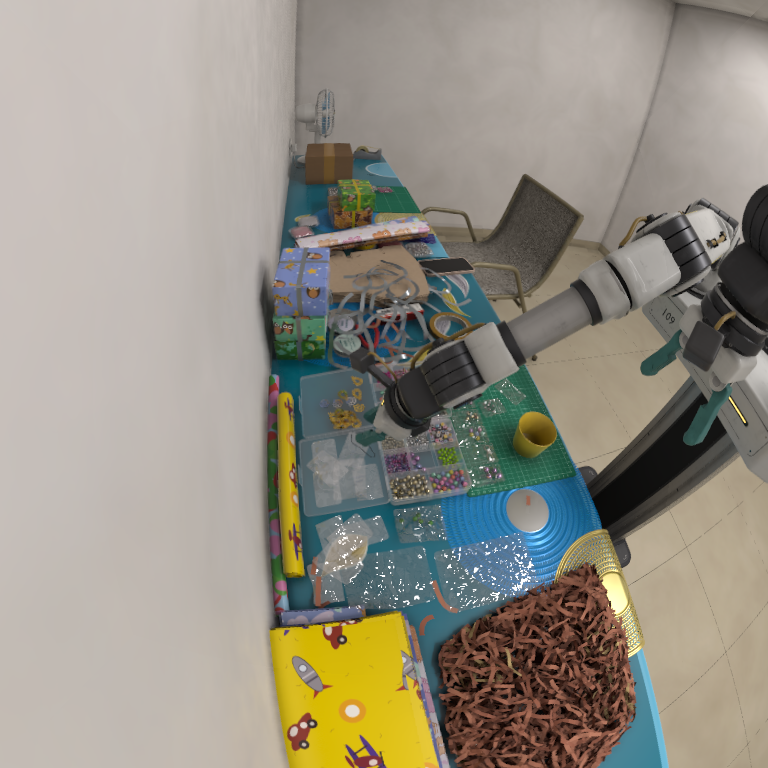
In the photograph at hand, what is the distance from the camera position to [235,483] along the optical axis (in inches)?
13.86

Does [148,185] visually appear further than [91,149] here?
Yes

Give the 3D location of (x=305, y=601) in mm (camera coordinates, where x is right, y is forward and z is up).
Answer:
(-108, 441, -298)

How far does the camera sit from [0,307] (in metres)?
0.065

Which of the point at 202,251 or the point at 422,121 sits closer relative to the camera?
the point at 202,251

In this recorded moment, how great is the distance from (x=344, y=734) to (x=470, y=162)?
291.2 cm

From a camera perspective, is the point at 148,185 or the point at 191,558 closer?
the point at 148,185

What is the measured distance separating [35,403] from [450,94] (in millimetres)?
2679

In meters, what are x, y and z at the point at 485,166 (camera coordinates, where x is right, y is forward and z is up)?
(0.745, 2.331, 1.597)

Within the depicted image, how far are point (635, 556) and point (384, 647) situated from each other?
139.6 centimetres

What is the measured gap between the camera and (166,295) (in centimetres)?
20.7

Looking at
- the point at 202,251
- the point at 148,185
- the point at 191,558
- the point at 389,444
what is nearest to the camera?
the point at 148,185

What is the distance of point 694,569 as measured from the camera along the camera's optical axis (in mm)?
1121

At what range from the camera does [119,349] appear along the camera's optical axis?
0.146m

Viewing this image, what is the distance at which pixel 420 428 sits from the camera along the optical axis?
49.7cm

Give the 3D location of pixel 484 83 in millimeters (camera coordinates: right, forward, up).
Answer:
(667, 1831, 1995)

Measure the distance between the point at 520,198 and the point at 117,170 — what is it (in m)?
1.869

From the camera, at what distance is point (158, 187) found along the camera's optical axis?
0.179 metres

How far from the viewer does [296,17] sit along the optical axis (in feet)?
4.443

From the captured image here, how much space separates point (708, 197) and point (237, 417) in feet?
10.230

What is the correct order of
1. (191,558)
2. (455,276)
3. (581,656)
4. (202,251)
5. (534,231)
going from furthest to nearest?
(534,231)
(455,276)
(581,656)
(202,251)
(191,558)

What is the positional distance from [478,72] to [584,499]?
8.383 feet

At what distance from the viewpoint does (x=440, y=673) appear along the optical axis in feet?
1.264
